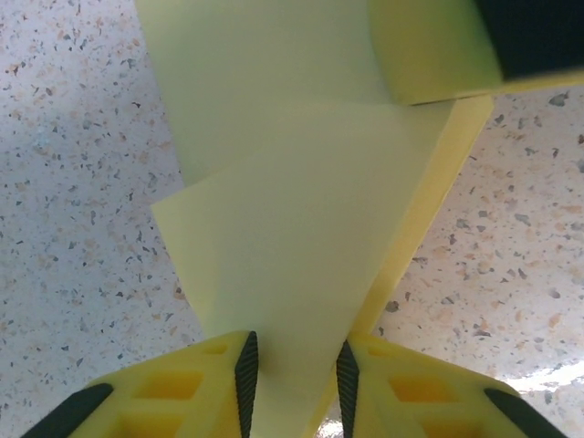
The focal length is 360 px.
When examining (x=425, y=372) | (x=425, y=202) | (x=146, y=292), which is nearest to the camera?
(x=425, y=372)

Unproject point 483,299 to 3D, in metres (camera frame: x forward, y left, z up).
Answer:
(0.097, -0.052, -0.022)

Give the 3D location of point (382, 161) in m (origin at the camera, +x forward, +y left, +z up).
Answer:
(0.101, -0.026, 0.016)

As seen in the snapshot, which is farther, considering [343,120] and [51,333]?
[51,333]

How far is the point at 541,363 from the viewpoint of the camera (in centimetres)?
9.3

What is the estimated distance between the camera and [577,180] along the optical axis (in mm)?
92

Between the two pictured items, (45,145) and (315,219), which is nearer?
(315,219)

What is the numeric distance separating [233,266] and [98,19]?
0.340 feet

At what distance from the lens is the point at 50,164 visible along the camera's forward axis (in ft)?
0.434

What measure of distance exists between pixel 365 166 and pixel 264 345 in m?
0.062

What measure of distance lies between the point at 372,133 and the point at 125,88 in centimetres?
8.8

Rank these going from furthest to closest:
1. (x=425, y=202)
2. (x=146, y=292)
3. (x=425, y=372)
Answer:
(x=146, y=292) > (x=425, y=202) > (x=425, y=372)

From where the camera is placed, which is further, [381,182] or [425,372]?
[381,182]

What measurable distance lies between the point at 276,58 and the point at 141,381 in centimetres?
9.5

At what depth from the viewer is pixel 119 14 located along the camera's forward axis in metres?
0.126

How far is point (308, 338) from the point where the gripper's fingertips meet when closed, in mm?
13

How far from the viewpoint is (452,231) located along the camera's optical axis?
9.9 centimetres

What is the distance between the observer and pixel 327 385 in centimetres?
10.5

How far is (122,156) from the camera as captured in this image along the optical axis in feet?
0.409

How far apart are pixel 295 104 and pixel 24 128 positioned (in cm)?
10.8

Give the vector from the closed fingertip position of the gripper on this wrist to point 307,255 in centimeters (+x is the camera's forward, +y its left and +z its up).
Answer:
(1.3, -0.3, 2.3)

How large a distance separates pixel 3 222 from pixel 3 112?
43mm

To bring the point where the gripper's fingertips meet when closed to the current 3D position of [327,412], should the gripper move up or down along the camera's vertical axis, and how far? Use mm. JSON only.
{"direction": "down", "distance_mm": 24}

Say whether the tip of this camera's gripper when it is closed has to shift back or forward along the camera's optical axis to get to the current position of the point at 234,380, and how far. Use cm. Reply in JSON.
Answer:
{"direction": "back", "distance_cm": 2.6}

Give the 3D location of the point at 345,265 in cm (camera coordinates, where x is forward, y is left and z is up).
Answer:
(10.3, -1.6, -1.4)

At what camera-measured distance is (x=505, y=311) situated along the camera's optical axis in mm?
95

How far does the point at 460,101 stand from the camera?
0.097 metres
